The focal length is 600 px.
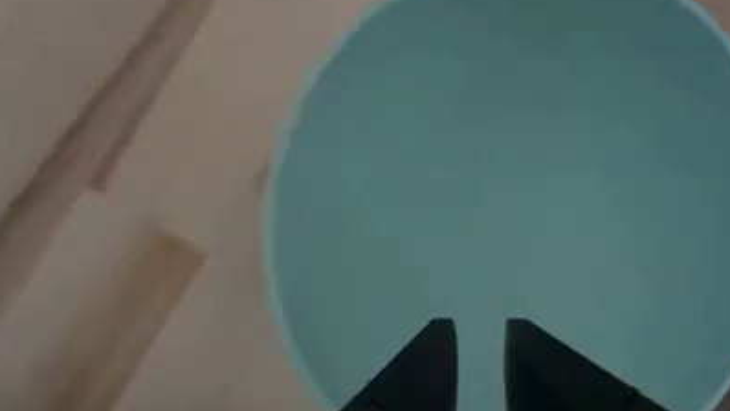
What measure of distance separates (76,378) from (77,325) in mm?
19

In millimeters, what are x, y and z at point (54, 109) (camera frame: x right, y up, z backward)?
(-105, 32, -217)

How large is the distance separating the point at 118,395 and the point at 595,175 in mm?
198

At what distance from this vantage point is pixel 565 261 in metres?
0.235

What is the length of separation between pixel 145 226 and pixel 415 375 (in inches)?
6.51

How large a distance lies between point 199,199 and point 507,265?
0.120 meters

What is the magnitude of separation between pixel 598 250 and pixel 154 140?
0.174 metres

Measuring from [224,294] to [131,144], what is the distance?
0.203 feet

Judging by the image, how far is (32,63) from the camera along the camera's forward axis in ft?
0.707

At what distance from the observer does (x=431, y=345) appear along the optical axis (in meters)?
0.089

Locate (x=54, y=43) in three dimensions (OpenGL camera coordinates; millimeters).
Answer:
(-104, 54, -216)

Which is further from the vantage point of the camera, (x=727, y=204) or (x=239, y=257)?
(x=239, y=257)

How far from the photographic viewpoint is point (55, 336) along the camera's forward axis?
217 millimetres

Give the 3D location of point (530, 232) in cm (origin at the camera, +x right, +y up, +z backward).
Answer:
(6.7, -1.1, -23.4)

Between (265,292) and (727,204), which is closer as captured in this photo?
(727,204)

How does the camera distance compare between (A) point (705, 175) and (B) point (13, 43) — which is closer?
(A) point (705, 175)

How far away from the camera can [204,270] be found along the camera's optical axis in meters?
0.223

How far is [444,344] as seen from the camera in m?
0.090

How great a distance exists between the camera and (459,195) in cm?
23.2

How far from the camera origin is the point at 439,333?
0.096 m

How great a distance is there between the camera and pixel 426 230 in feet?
0.757
